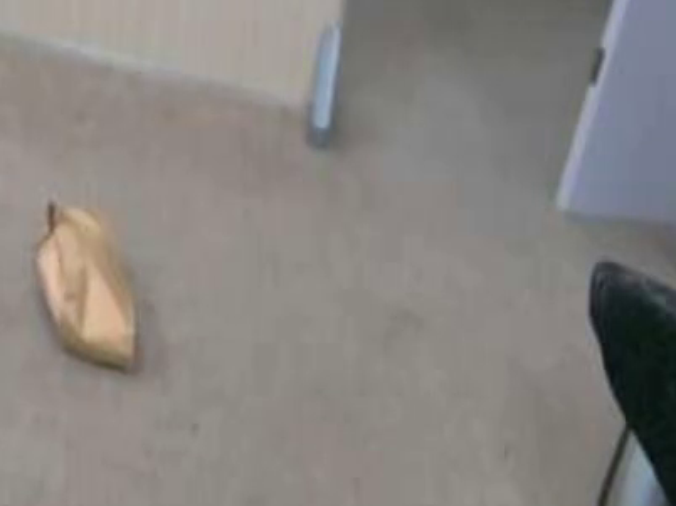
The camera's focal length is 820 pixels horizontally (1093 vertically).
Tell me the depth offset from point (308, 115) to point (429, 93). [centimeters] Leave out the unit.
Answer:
28
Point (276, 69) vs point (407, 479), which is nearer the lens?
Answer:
point (407, 479)
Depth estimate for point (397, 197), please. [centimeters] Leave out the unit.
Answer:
128
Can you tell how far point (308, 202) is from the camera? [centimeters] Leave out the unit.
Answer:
119
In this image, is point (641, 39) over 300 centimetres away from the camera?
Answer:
nope
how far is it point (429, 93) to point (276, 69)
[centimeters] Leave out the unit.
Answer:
38
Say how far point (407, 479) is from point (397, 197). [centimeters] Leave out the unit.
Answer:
53
